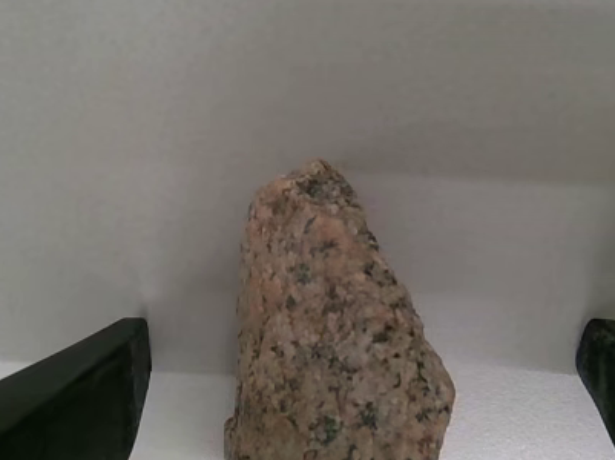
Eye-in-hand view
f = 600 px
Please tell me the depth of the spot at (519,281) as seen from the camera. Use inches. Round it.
4 inches

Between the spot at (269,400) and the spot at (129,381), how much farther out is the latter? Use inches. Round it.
1 inch

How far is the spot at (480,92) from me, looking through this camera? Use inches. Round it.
4 inches

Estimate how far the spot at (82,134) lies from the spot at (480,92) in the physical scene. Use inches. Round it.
3 inches

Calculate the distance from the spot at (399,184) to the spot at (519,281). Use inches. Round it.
1 inch

